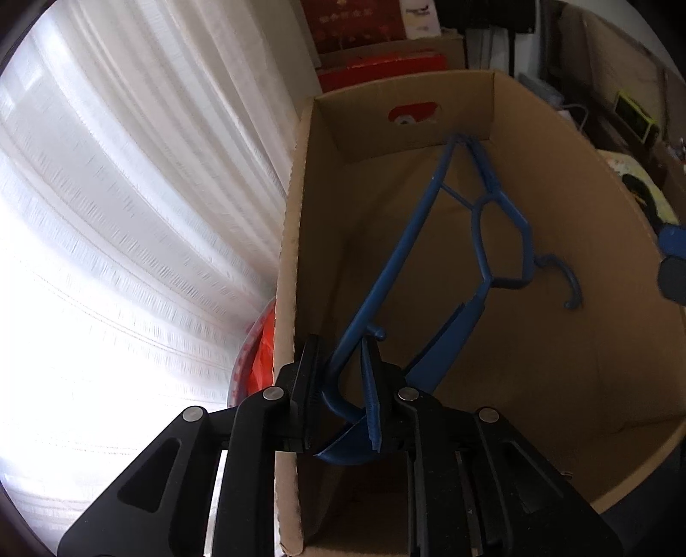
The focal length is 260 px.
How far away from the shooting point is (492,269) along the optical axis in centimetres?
21.1

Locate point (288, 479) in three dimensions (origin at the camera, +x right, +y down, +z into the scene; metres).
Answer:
(-0.021, 0.084, 0.084)

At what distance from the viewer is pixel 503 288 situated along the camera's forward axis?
0.640 feet

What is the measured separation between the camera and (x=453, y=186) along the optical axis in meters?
0.267

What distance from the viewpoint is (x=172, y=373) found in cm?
27.2

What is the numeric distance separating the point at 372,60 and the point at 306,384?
616 mm

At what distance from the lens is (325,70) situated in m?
0.450

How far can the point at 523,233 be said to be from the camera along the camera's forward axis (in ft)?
0.719

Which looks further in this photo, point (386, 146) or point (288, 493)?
point (386, 146)

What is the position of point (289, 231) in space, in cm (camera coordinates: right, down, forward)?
(-2.9, -2.6, 14.8)

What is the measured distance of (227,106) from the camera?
0.703ft

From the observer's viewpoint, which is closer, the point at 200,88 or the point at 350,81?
the point at 200,88

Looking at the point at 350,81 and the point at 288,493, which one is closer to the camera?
the point at 288,493

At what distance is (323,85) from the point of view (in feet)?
1.503

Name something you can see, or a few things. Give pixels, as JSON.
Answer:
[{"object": "blue hanger", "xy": [429, 240]}]

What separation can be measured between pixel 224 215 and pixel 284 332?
0.260m

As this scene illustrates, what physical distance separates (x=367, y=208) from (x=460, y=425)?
250 mm

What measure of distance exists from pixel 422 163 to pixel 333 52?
430 millimetres
